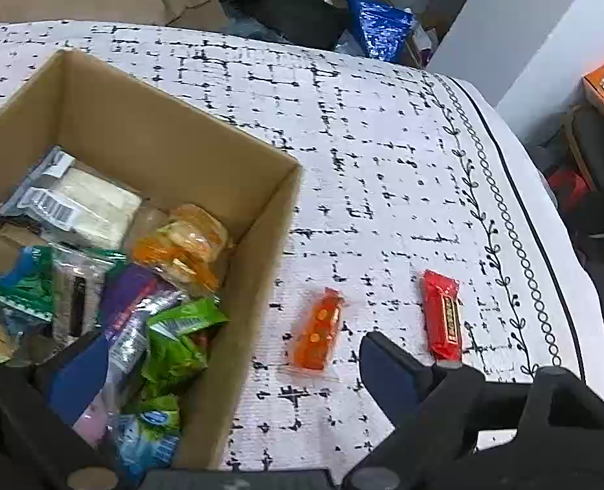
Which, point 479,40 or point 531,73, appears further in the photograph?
point 479,40

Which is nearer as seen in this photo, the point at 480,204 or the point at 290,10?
the point at 480,204

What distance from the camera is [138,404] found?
21.5cm

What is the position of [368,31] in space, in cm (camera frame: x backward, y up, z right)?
(-108.5, 51.6, 17.5)

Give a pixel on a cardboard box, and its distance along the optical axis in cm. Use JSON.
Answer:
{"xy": [136, 117], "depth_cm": 25.5}

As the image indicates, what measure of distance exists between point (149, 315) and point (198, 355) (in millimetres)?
35

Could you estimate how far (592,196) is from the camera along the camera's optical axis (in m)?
0.745

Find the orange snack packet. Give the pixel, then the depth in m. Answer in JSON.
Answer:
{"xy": [319, 330], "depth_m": 0.296}

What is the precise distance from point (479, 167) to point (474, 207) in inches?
2.34

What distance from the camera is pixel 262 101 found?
41.4 cm

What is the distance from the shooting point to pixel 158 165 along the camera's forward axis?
279 mm

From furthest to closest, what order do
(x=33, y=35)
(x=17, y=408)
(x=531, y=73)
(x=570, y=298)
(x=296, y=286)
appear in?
1. (x=531, y=73)
2. (x=570, y=298)
3. (x=33, y=35)
4. (x=296, y=286)
5. (x=17, y=408)

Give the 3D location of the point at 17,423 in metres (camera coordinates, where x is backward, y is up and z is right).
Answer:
(-0.067, -0.031, -0.047)

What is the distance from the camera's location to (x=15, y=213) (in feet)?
0.785

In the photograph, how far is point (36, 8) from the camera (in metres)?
0.443

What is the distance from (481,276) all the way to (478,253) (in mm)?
24

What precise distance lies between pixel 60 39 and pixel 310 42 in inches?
38.46

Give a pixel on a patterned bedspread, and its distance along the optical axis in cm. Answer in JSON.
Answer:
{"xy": [369, 130], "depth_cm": 44.2}

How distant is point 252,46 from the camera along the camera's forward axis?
17.42 inches

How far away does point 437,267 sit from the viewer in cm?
38.3
